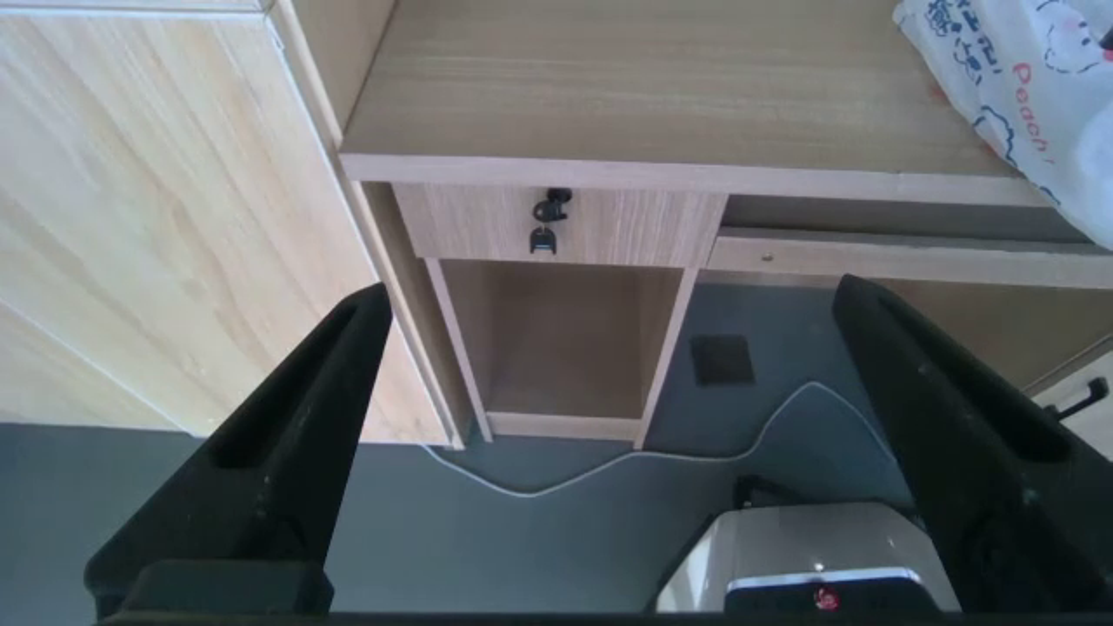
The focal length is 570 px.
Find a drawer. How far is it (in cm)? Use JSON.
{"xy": [651, 228], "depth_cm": 49.2}
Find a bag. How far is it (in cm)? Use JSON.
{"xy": [1018, 59], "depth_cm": 36.9}
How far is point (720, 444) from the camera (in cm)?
98.4
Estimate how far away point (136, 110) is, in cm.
40.7
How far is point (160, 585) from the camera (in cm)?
6.4
